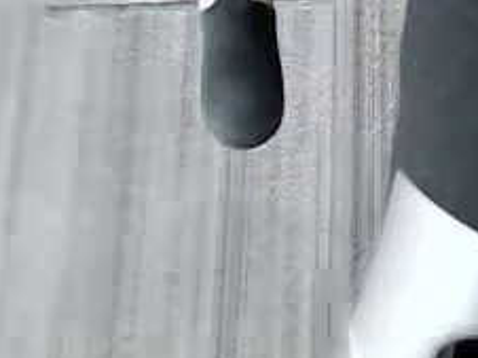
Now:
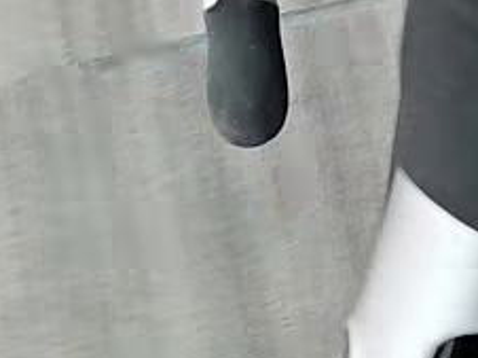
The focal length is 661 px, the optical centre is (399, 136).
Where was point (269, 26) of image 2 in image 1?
on the gripper
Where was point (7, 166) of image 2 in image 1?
out of view
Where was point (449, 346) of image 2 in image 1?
on the gripper
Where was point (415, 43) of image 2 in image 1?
on the gripper
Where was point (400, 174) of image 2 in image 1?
on the gripper
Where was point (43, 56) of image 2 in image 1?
out of view
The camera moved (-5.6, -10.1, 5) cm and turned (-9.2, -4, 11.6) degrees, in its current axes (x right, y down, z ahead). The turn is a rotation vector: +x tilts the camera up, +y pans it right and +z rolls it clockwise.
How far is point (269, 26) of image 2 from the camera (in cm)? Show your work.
In image 1: it moves with the camera, so can't triangulate
Estimated depth ≈ 14.9 cm
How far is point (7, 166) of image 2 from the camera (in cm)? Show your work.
In image 1: out of view, so can't triangulate
Estimated depth ≈ 68.1 cm
